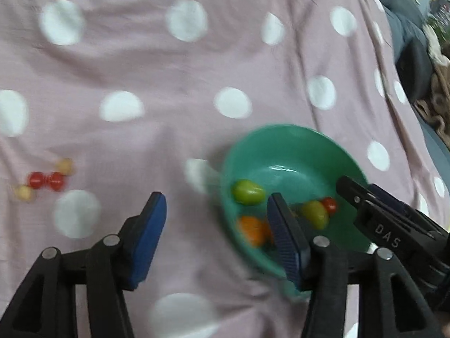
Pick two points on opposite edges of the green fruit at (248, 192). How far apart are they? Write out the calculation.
Real size ≈ 3.3 cm
Edges: (248, 179), (248, 205)
Size in pixels = 205 - 179 = 26 px
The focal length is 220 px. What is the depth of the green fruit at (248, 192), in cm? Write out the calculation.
Distance = focal length · real size / size in pixels = 220 · 3.3 / 26 = 27.9 cm
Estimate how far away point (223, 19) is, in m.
0.350
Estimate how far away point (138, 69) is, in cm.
33.2
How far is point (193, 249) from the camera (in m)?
0.236
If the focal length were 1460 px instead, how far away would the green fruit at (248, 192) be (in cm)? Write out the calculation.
Distance = focal length · real size / size in pixels = 1460 · 3.3 / 26 = 185.3 cm
